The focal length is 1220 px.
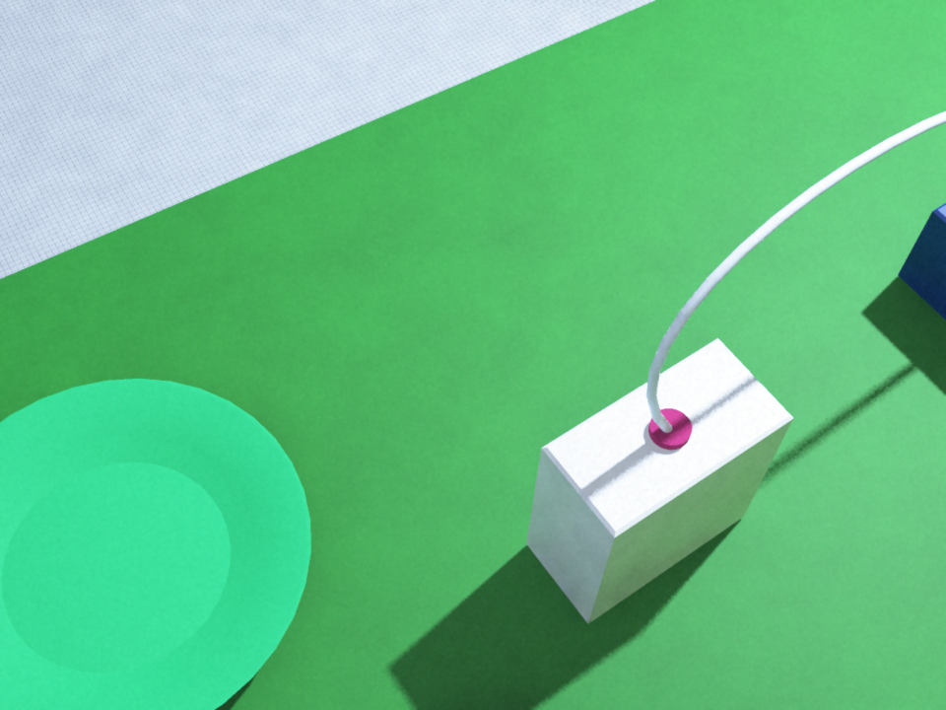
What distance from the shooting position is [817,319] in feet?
2.714

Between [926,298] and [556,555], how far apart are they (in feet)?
1.092

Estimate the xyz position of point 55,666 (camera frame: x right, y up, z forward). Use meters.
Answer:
(-0.233, -0.174, 0.682)

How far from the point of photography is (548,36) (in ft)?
6.973

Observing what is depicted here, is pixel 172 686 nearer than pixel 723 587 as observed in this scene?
Yes

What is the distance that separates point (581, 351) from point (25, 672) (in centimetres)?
38.9

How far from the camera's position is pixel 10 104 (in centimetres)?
200.9

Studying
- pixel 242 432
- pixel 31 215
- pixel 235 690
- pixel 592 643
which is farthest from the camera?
pixel 31 215

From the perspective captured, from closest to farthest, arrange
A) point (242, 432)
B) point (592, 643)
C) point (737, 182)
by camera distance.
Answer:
point (592, 643)
point (242, 432)
point (737, 182)

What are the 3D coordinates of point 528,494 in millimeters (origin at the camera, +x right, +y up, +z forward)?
(34, -86, 751)

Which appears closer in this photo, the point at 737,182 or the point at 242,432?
the point at 242,432

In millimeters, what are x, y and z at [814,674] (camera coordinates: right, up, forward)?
(194, -182, 696)

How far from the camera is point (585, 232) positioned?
86.2cm

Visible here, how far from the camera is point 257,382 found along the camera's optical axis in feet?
2.589

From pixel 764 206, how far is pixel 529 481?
0.925ft

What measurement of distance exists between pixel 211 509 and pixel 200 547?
2.5 centimetres

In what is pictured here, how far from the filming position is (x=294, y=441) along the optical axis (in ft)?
2.516

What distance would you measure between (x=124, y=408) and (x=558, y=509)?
0.286 metres

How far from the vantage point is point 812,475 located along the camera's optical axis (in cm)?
76.3

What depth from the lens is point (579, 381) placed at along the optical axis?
2.611ft

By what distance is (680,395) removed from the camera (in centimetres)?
64.5

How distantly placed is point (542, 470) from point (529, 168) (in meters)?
0.317

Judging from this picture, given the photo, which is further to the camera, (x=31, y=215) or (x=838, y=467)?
(x=31, y=215)
